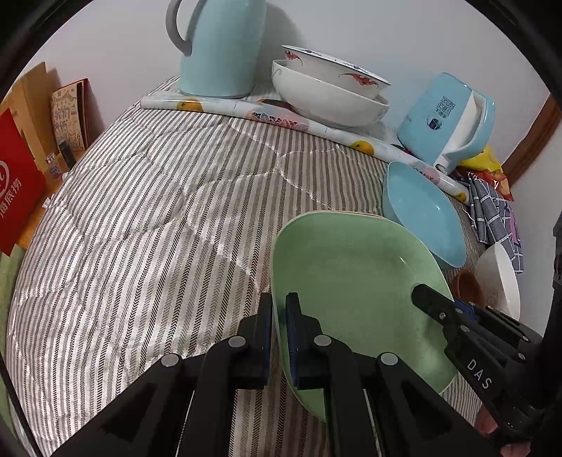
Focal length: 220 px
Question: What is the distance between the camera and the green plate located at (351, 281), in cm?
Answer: About 15.8 cm.

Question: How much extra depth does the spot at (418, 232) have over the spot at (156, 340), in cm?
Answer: Around 10.5 cm deeper.

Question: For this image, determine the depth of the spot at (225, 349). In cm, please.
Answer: It's about 7.0 cm away.

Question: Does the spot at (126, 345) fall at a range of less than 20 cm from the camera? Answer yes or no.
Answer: yes

